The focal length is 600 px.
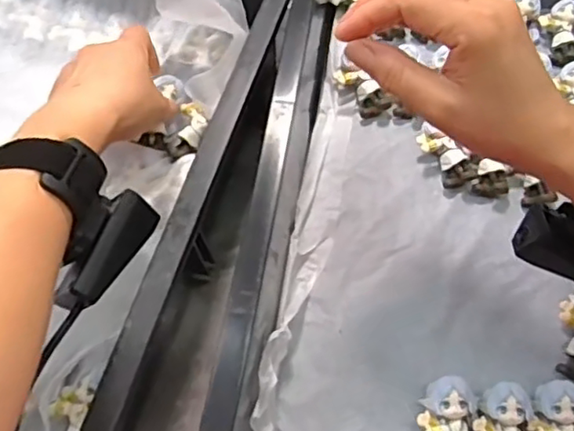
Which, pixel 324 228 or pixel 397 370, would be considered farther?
pixel 324 228

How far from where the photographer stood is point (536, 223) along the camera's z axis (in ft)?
1.09

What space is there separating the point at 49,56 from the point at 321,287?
0.28 m

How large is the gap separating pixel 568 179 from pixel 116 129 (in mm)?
246

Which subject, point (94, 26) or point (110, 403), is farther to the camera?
point (94, 26)

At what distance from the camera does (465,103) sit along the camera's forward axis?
0.28 metres

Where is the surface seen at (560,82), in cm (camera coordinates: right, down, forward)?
(22.5, -10.9, 46.2)

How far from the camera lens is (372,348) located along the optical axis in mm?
408

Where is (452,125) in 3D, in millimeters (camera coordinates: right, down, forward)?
(82, -44, 284)

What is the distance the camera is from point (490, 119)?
27.4 centimetres

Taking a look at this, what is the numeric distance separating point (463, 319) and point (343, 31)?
0.22 m

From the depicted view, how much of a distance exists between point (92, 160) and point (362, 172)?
0.686 ft

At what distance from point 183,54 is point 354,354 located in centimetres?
27.4

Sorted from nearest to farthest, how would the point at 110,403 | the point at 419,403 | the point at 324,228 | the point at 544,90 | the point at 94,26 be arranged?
1. the point at 544,90
2. the point at 110,403
3. the point at 419,403
4. the point at 324,228
5. the point at 94,26

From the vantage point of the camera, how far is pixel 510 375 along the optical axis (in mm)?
392

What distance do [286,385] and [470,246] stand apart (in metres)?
0.16

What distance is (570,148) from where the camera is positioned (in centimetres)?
28.1

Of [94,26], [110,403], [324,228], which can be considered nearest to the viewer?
[110,403]

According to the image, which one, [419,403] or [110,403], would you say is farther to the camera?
[419,403]

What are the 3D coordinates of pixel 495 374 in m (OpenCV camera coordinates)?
(0.139, 0.104, 0.393)

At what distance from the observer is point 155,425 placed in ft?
1.33

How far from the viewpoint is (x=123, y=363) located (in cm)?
33.0

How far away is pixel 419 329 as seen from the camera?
1.342 ft
